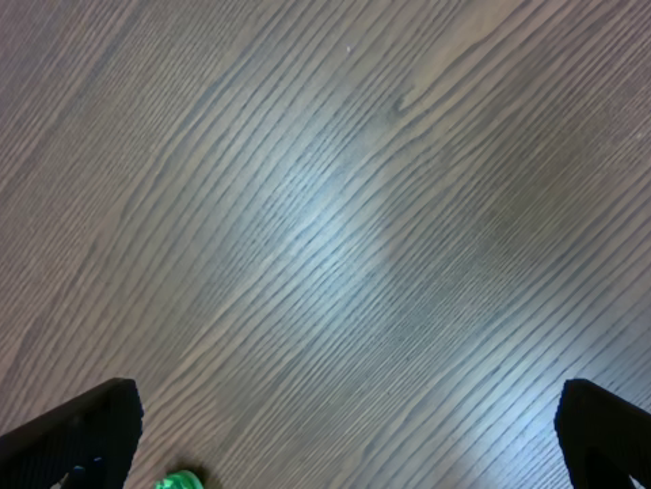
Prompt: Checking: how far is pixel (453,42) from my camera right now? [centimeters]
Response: 31.4 cm.

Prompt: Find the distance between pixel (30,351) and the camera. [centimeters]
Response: 40.3 cm.

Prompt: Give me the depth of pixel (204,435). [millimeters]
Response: 386 mm.

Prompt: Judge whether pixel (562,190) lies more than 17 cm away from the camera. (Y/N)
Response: Y.

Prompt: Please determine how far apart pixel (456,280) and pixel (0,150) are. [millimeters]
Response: 396 mm.

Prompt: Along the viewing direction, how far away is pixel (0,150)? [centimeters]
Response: 38.3 cm.

